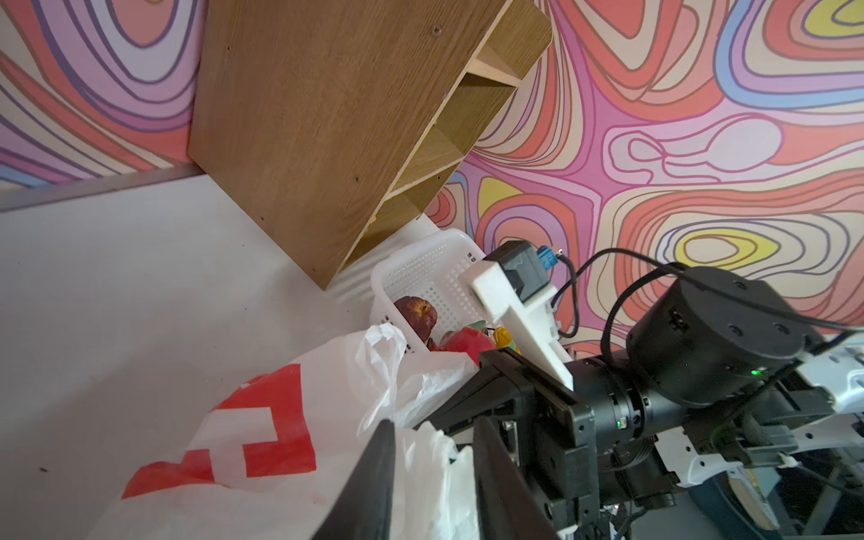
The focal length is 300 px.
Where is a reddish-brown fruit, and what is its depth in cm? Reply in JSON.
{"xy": [418, 312], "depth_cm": 39.4}
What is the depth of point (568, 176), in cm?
62.5
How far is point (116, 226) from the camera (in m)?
0.321
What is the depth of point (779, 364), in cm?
14.7
